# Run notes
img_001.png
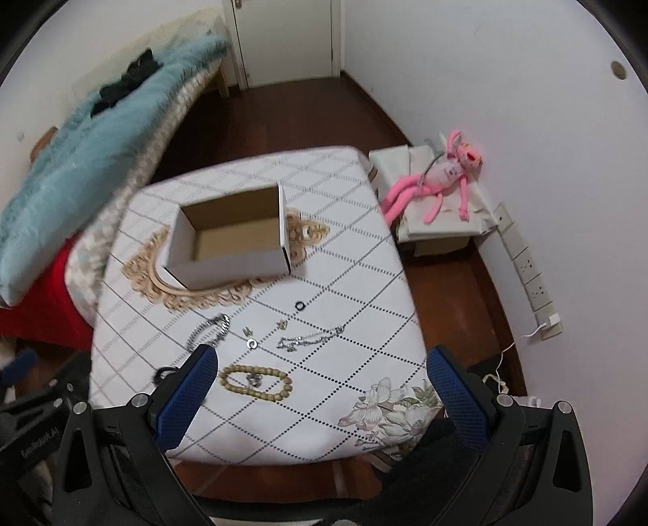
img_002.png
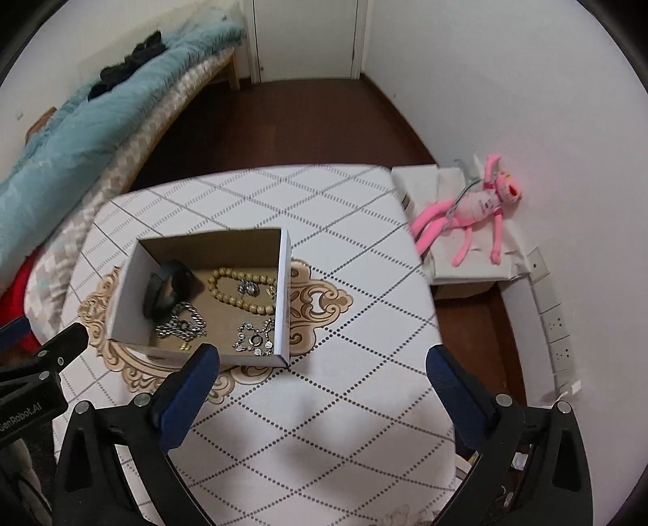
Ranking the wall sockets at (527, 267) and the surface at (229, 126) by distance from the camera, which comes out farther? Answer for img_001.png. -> Farther: the surface at (229, 126)
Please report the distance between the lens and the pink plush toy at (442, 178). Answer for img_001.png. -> Close to 0.729 m.
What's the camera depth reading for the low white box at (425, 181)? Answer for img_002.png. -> The depth is 0.711 m.
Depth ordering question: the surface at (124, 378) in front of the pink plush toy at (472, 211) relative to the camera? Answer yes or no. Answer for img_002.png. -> yes
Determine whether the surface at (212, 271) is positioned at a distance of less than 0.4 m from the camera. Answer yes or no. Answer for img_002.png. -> yes
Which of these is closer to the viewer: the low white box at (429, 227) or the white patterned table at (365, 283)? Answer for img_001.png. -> Looks like the white patterned table.
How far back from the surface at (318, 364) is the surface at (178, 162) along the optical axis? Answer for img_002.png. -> Roughly 0.832 m farther from the camera.
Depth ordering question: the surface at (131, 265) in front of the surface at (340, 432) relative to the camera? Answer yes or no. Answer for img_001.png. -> no
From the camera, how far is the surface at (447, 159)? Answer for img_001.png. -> Looks like 0.713 m.
